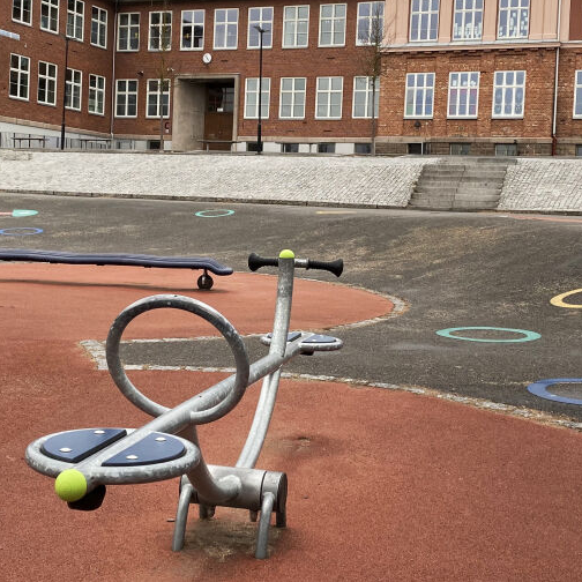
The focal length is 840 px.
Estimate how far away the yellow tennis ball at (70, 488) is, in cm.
208.8
